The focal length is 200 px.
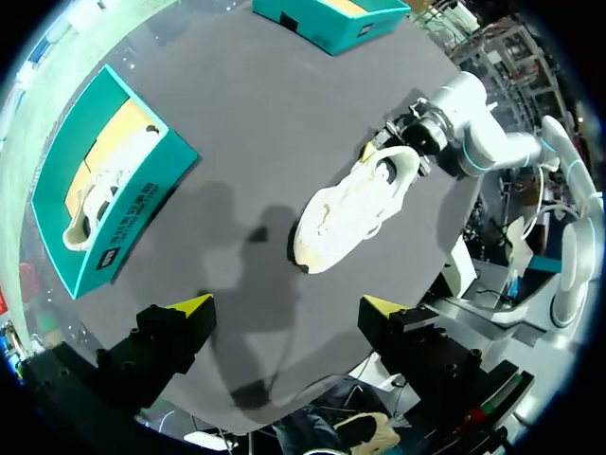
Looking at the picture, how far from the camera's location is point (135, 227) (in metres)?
0.293

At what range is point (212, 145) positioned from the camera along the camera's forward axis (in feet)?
1.104

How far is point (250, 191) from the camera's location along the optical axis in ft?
1.169

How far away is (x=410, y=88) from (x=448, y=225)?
40.3 centimetres

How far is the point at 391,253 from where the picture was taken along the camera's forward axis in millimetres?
415

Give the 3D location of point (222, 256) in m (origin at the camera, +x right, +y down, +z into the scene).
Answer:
(-0.137, 0.056, 0.356)

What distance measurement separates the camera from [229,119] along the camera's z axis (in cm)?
33.7

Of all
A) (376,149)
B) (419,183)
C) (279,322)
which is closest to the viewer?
(376,149)

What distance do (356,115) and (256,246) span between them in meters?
0.350

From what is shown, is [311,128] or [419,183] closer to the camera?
[311,128]

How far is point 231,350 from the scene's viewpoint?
371 millimetres

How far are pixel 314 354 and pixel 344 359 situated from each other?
8.7cm

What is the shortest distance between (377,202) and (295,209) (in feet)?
0.487

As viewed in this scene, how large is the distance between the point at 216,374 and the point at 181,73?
726 mm

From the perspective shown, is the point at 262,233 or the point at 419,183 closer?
the point at 262,233

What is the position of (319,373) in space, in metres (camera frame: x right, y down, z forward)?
(0.060, 0.371, 0.409)

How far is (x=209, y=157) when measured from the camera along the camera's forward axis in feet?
1.107

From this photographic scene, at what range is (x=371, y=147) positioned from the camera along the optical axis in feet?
1.116

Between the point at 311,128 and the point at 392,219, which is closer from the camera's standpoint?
the point at 311,128

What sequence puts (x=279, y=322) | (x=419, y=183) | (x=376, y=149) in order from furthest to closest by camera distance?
(x=419, y=183) → (x=279, y=322) → (x=376, y=149)

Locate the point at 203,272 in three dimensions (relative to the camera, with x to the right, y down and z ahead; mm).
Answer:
(-179, 88, 351)

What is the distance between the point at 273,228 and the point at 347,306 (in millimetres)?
232

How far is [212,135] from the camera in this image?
33.4 centimetres
